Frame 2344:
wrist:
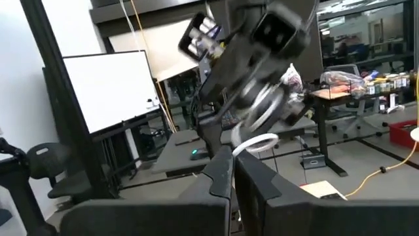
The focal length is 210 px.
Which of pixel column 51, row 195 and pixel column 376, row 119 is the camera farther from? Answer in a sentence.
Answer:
Pixel column 376, row 119 is further.
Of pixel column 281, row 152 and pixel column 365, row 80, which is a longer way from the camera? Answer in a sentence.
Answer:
Pixel column 281, row 152, it's more distant.
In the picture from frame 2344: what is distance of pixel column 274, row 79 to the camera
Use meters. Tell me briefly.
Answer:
Maybe 0.25 m.
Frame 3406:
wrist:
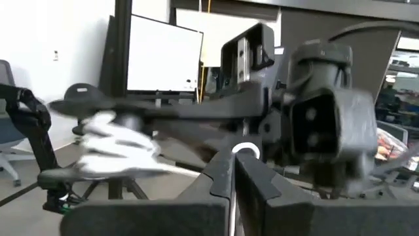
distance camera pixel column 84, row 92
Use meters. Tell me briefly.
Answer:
Roughly 2.01 m.
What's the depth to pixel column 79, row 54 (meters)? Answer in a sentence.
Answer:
The camera is 2.62 m from pixel column 79, row 54.
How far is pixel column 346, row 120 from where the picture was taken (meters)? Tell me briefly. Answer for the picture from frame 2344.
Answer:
About 3.39 m.
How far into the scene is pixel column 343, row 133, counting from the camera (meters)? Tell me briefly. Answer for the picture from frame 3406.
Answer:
Approximately 0.13 m.
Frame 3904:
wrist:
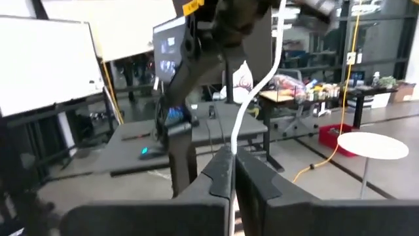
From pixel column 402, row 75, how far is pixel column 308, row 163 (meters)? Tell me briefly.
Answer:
Roughly 3.65 m in a straight line.
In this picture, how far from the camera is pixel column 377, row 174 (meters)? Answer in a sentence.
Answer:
Its depth is about 2.25 m.
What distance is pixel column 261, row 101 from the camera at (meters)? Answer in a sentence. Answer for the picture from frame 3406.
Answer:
It's about 0.16 m away.
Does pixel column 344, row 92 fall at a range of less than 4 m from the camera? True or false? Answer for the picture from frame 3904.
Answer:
True
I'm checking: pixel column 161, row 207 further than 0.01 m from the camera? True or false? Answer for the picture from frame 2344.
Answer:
True
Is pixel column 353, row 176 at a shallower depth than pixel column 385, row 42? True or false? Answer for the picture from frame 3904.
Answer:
True
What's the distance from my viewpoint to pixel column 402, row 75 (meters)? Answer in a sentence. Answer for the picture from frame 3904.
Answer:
Pixel column 402, row 75 sits about 4.40 m away.
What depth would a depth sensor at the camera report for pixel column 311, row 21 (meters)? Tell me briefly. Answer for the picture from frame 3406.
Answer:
Maybe 3.00 m.
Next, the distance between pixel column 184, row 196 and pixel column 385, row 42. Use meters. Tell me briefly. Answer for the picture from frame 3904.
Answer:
~5.50 m
